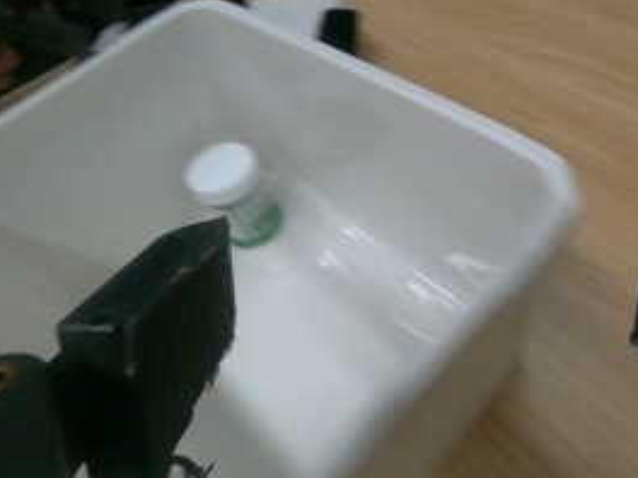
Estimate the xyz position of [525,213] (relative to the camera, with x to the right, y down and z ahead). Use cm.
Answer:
(8.2, -1.0, 20.1)

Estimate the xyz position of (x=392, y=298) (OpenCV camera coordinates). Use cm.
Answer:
(4.2, 3.3, 29.2)

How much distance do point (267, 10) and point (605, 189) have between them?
0.321 metres

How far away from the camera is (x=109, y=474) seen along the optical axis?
7.4 centimetres

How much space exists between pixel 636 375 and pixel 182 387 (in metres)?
0.233

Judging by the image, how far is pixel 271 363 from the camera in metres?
0.289

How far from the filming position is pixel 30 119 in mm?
263

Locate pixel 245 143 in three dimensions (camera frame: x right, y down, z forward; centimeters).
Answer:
(-4.6, -6.1, 34.0)

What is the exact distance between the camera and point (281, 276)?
32.0 cm

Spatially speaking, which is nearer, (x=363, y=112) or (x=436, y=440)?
(x=436, y=440)

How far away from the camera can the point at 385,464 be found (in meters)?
0.172

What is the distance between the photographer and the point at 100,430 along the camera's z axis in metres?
0.072

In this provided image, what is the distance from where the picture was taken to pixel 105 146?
0.290 meters

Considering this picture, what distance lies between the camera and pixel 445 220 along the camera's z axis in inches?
9.69

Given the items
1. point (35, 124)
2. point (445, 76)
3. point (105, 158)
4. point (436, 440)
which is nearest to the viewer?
point (436, 440)

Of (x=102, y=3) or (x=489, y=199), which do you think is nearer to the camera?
(x=489, y=199)

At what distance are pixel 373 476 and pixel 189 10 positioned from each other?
0.791 ft

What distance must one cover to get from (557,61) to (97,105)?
12.22 inches

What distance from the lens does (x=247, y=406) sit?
0.278 meters

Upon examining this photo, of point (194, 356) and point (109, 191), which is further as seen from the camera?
point (109, 191)

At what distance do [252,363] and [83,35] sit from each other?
0.891ft

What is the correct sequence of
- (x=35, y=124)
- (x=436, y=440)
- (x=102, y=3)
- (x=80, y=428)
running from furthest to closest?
(x=102, y=3) → (x=35, y=124) → (x=436, y=440) → (x=80, y=428)

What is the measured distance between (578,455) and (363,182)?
0.166m
